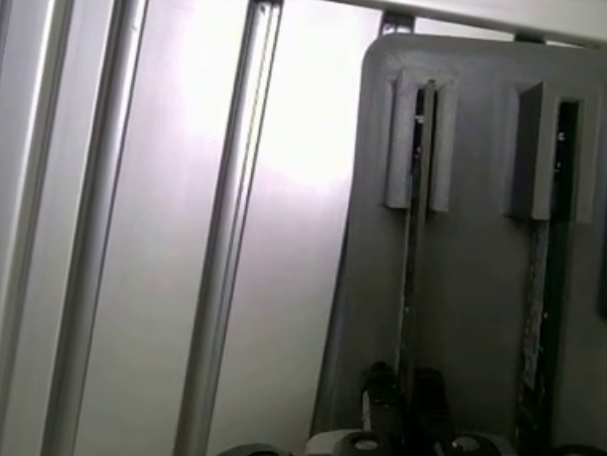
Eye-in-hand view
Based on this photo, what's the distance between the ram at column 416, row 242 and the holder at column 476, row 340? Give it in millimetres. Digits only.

36

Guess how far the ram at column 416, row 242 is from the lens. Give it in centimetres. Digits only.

16.1

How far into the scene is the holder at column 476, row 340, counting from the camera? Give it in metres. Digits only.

0.174

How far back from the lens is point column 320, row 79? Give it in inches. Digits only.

7.2

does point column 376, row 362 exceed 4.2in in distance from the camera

Yes.

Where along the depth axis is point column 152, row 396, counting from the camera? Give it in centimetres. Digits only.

19.1

